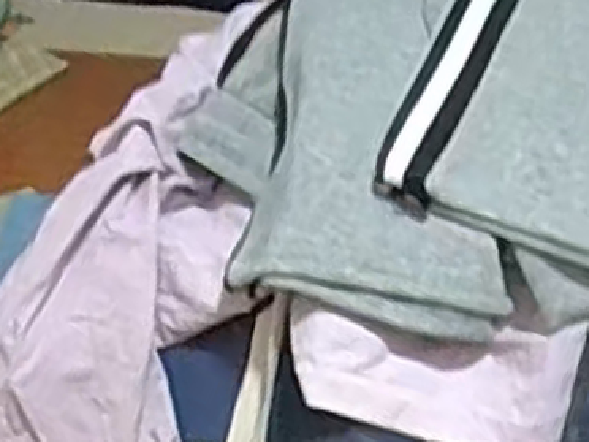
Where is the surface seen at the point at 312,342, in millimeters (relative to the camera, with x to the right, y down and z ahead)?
(10, 66, 583)

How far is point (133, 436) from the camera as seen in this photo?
699mm

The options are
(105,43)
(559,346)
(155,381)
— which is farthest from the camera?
(105,43)

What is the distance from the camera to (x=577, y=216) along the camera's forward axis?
545 mm

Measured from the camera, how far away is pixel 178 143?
0.717m

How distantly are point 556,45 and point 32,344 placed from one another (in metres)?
0.373

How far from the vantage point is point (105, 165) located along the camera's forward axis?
2.377ft

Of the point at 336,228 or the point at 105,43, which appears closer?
the point at 336,228

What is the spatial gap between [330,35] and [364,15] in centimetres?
2.5

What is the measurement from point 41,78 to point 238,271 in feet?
3.641

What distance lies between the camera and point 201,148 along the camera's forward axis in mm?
712

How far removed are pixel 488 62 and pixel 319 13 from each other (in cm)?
12.7

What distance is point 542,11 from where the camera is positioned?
60.4 cm

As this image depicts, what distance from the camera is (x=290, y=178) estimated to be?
1.996ft

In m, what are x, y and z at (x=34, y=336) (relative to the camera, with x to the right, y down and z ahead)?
(-0.161, 0.072, 0.698)

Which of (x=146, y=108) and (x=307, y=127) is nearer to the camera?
(x=307, y=127)

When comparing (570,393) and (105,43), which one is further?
(105,43)

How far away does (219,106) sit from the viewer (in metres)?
0.719

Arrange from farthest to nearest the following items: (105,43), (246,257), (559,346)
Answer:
1. (105,43)
2. (246,257)
3. (559,346)

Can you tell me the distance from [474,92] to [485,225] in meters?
0.079

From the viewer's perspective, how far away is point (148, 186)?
70.7 centimetres

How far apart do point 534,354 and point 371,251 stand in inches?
4.15

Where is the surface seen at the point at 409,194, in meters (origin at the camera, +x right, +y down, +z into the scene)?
(0.063, -0.015, 0.585)
